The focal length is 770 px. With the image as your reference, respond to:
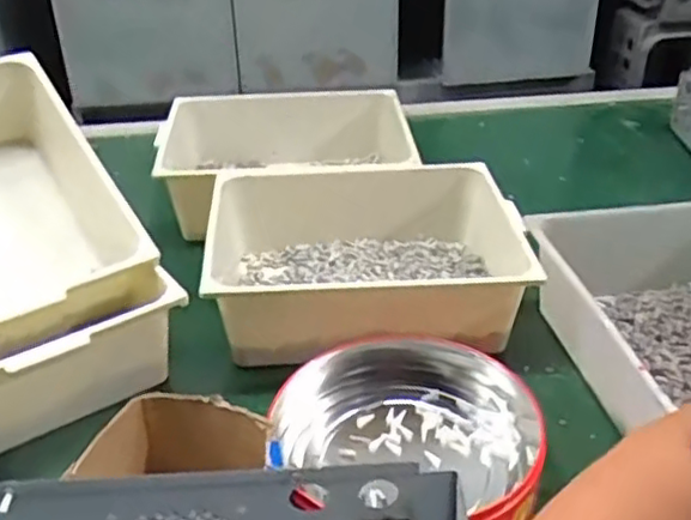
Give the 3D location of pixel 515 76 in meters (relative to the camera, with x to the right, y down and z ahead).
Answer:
(0.357, -0.385, 1.600)

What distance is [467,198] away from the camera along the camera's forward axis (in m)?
0.999

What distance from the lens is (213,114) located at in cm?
124.3

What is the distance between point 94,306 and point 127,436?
204 mm

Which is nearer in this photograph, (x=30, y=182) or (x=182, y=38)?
(x=30, y=182)

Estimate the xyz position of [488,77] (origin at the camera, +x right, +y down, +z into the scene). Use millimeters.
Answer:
(305, -391, 1636)

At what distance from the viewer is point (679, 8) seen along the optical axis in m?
1.464

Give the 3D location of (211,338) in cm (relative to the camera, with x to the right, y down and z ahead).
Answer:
(-17.2, 10.1, 99.2)

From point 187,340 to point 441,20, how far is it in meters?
0.881

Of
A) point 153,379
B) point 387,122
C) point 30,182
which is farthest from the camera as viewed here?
point 387,122

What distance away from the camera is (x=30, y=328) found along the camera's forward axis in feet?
2.557

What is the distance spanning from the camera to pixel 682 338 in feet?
2.727

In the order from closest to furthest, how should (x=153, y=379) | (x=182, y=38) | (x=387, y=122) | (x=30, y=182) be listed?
(x=153, y=379) < (x=30, y=182) < (x=387, y=122) < (x=182, y=38)

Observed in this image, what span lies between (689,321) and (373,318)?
1.176ft

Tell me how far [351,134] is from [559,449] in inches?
27.07

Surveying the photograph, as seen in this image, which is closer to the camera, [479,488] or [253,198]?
[479,488]

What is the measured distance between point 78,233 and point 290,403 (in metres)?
0.396

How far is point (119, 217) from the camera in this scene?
859 mm

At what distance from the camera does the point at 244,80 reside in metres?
1.474

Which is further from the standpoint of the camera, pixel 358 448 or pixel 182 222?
pixel 182 222

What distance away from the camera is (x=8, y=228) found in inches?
37.03

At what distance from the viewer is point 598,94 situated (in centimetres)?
148.5

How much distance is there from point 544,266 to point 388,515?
16.82 inches
